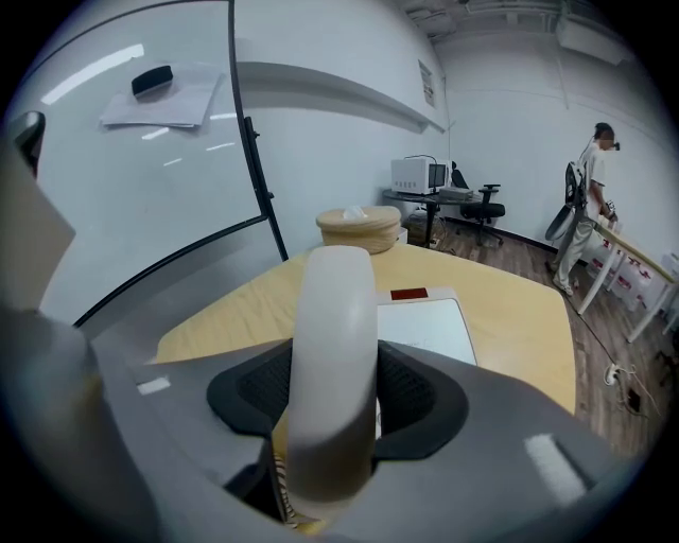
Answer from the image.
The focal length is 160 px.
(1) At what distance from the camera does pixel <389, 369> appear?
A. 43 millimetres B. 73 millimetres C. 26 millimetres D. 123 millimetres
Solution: B
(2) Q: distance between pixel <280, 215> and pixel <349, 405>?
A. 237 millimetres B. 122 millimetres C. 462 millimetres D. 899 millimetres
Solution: D
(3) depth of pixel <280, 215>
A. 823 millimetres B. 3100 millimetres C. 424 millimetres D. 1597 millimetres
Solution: A
